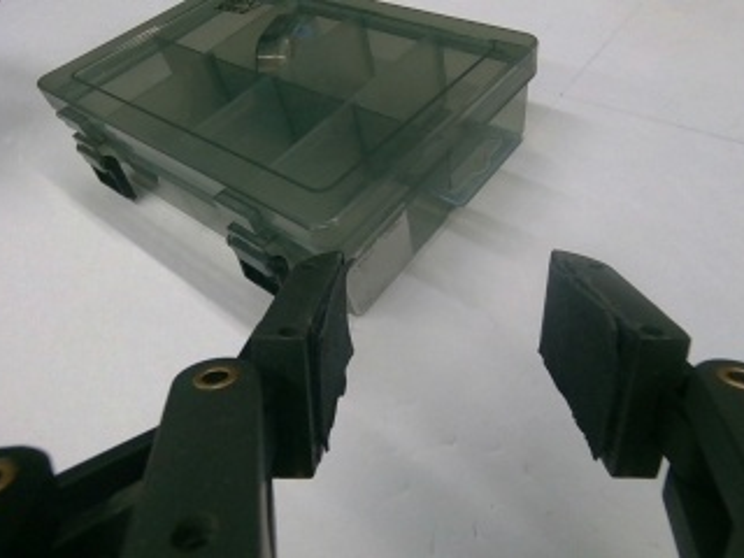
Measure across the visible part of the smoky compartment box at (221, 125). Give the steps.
Real size ≈ 21.0 cm
Edge pixels: (41, 87), (482, 182)
Apparent size = √((482 - 41)² + (182 - 87)²) = 451 px
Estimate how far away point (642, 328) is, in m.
0.074
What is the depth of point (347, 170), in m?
0.168
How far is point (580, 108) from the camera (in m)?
0.248
